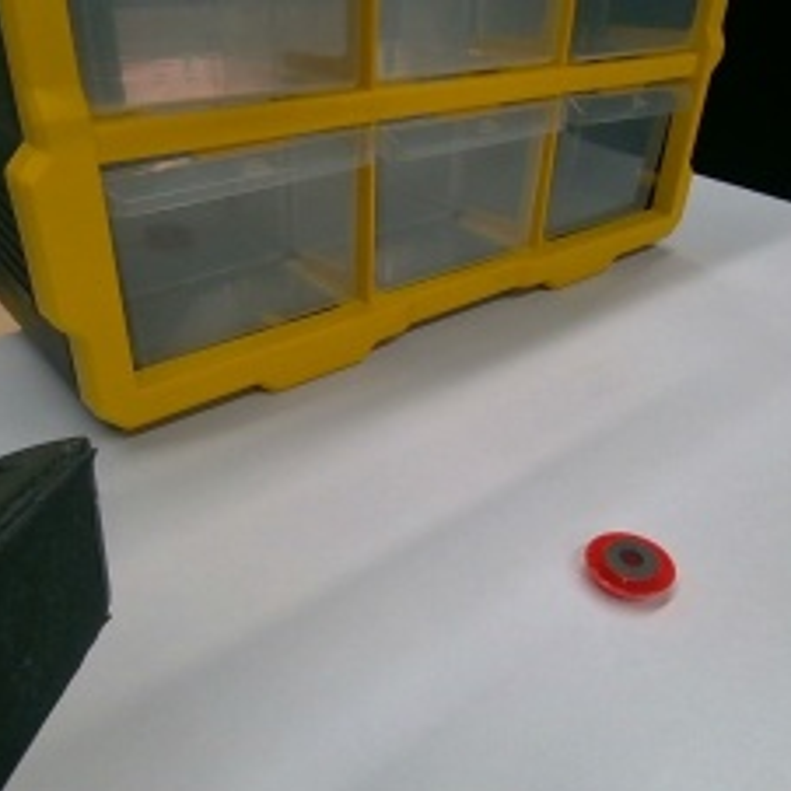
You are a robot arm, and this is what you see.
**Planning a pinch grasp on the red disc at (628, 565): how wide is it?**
about 1.2 inches

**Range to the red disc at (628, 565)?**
about 9.9 inches

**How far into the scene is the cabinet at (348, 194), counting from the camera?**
about 13.0 inches

